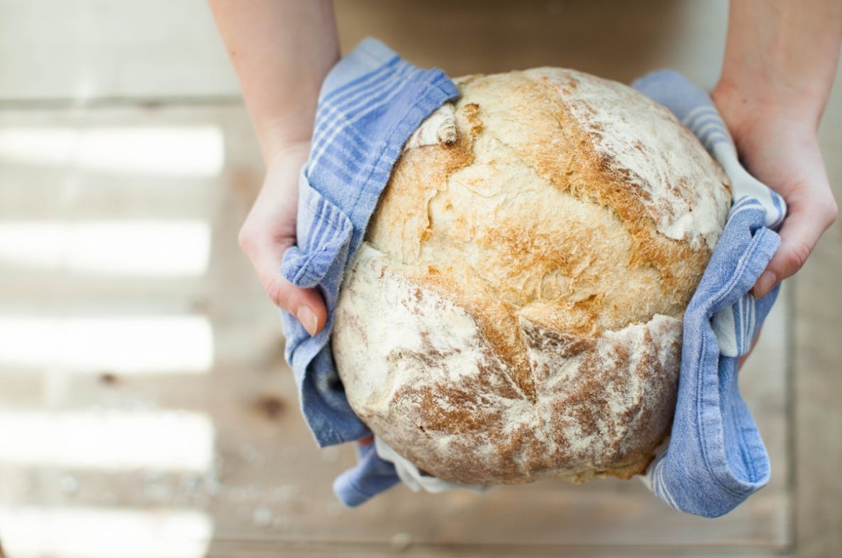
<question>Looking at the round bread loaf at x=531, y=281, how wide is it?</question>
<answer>roughly 240 mm</answer>
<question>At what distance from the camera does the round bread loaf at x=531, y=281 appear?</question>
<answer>595 mm or so.</answer>
